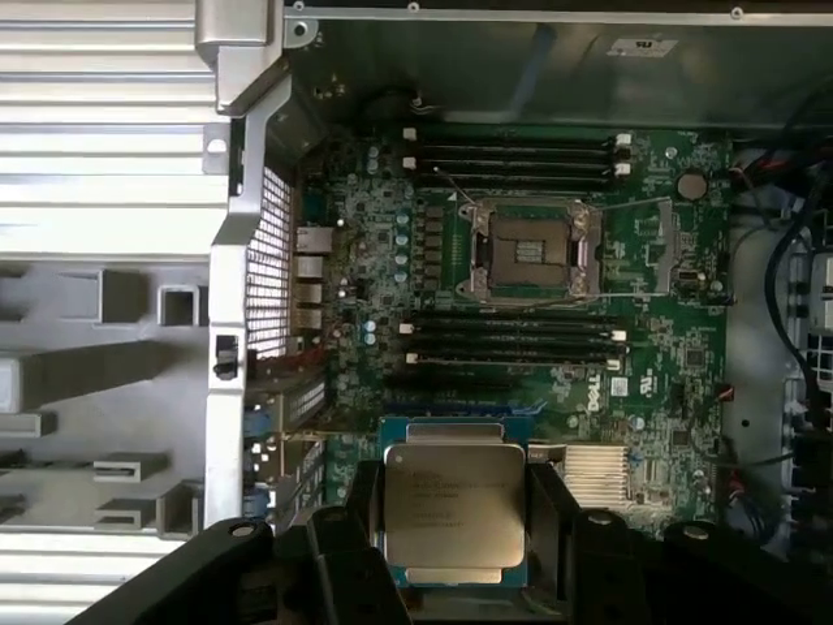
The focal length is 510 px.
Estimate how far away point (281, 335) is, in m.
0.33
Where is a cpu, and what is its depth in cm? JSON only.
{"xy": [454, 512], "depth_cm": 13.8}
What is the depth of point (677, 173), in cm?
36.6
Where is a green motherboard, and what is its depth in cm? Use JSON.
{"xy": [651, 431], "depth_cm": 36.9}
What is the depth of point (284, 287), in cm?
32.9
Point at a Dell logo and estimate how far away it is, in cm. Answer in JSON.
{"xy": [594, 391], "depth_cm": 37.0}
